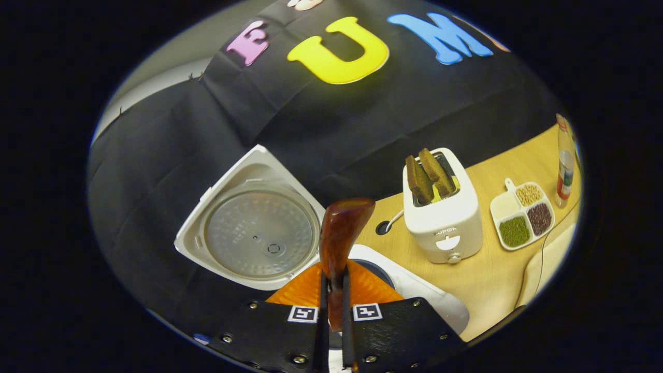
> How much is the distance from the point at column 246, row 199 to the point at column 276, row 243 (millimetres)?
Approx. 101 millimetres.
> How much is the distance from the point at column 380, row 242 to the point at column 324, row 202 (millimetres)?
Approx. 442 millimetres.
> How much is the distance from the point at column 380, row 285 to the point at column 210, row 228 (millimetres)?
Approx. 248 millimetres.
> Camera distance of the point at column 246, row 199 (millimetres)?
Approx. 222 millimetres.
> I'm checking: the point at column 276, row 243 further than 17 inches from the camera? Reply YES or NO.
NO.
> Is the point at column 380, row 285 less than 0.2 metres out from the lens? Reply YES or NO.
YES.
